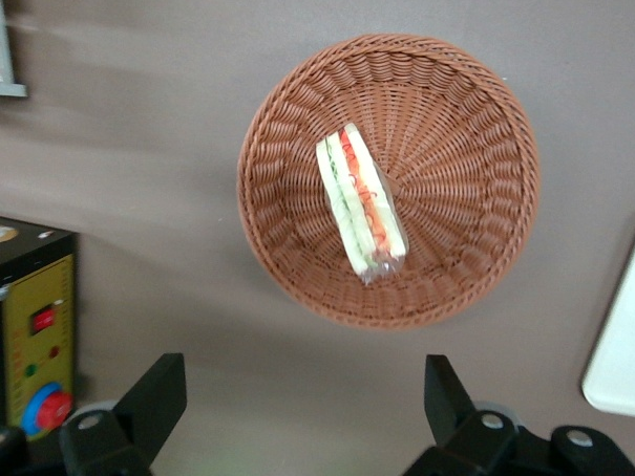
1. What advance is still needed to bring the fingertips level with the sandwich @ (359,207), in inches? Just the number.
8
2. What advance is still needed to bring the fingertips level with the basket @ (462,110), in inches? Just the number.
11
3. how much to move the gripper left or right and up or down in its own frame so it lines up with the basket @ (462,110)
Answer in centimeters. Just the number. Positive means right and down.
[14, -13]
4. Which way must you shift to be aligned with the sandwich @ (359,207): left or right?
right
